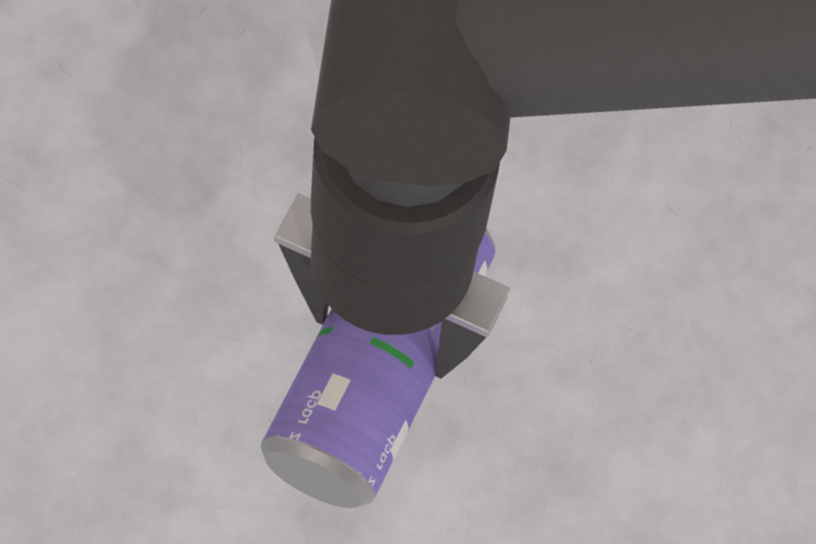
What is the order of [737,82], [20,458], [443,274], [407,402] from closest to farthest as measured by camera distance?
[737,82] → [443,274] → [407,402] → [20,458]

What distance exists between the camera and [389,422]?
3.233ft

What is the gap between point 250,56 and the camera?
4.706 feet

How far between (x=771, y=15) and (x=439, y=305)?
0.762 feet

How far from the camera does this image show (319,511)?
131.0cm

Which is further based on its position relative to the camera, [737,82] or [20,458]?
[20,458]

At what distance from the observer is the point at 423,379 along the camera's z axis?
1.001m

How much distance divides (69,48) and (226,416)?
26.2cm

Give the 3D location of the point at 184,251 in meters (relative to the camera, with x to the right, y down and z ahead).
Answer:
(-0.131, -0.012, 1.379)

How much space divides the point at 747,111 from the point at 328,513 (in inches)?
13.93

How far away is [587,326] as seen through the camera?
135.6cm

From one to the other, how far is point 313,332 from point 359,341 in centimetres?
36.8

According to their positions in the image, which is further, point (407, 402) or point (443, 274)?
point (407, 402)

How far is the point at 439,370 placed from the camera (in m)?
1.003

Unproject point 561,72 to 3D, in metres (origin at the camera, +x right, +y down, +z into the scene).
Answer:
(0.048, -0.063, 0.741)

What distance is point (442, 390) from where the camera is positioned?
134.0 cm

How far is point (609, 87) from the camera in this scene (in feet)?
2.430

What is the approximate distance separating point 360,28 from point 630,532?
2.002 ft

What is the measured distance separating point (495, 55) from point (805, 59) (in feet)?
0.319

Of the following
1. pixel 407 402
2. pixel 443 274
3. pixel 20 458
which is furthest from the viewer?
pixel 20 458

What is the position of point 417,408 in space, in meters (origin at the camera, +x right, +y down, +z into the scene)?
(0.004, 0.058, 1.005)

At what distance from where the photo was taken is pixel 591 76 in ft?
2.425

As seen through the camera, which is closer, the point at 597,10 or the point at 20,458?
the point at 597,10
